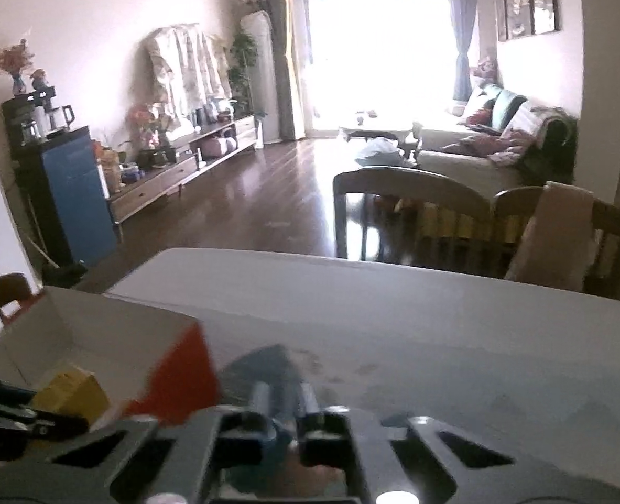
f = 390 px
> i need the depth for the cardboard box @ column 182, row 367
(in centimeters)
around 33.8 cm
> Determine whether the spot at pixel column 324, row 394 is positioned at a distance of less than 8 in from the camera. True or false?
false
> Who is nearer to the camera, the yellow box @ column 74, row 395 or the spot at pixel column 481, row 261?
the yellow box @ column 74, row 395
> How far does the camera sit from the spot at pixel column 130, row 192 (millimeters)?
around 2582 mm
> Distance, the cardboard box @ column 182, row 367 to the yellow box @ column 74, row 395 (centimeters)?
around 14.6 cm
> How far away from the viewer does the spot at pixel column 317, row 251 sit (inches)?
around 92.4 in
